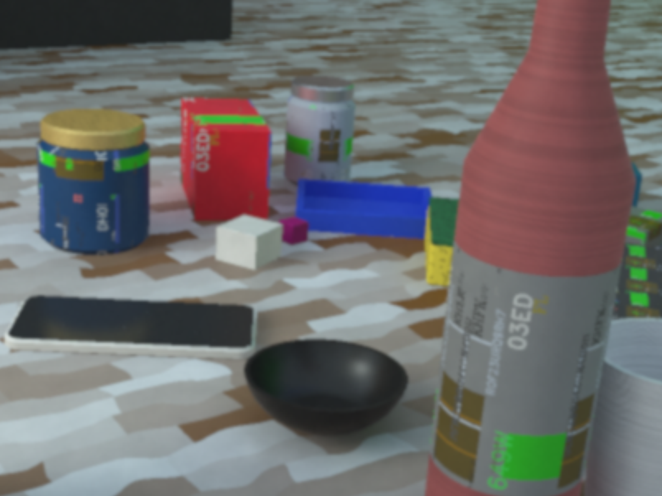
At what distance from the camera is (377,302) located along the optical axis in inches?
32.80

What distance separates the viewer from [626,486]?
0.540 meters

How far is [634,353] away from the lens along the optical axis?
1.919 ft

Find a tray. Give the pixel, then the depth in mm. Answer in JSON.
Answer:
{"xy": [363, 201], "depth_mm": 1058}

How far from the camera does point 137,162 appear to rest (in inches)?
34.43

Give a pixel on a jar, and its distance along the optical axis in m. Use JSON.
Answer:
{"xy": [320, 129], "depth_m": 1.070}

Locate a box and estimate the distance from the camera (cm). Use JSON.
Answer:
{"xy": [224, 159], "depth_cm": 96.8}

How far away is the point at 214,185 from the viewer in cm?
97.4

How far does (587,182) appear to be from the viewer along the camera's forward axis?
18.30 inches

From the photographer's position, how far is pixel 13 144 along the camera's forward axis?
3.842 feet

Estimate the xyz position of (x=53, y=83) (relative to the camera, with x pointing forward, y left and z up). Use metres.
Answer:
(1.456, 0.353, 0.209)

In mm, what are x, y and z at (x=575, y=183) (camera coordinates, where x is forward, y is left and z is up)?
(464, -101, 26)

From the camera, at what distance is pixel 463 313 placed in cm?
50.1
